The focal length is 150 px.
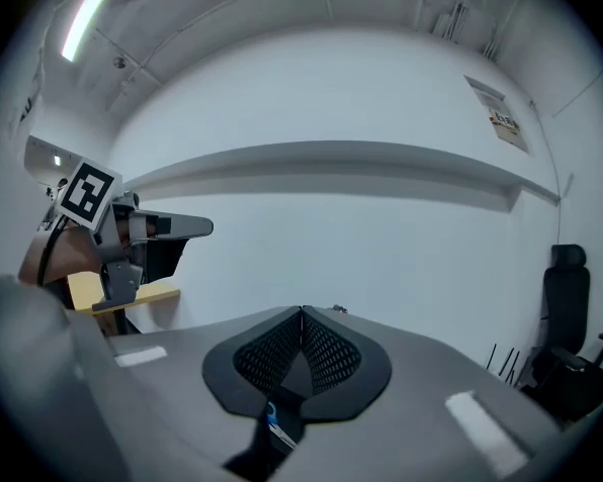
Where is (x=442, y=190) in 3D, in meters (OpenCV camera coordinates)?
(0.670, -0.232, 0.545)

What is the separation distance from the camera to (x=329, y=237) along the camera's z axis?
2.163ft

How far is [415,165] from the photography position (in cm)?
55.5

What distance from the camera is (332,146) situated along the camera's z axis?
1.752ft

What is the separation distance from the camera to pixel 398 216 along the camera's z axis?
0.596 metres

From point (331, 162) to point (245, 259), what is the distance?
0.636 m

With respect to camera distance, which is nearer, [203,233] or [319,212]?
[203,233]

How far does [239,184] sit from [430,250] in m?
1.002

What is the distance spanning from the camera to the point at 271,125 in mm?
556

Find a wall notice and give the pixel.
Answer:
(505, 124)

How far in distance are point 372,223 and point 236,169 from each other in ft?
2.537

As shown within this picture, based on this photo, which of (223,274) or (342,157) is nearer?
(342,157)

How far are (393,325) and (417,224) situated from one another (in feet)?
1.528

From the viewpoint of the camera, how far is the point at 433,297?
0.542m

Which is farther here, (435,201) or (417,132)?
(435,201)

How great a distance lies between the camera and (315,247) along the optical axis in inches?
26.43

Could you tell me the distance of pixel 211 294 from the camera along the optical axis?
0.785 m

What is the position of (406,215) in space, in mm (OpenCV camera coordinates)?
(461, -107, 587)
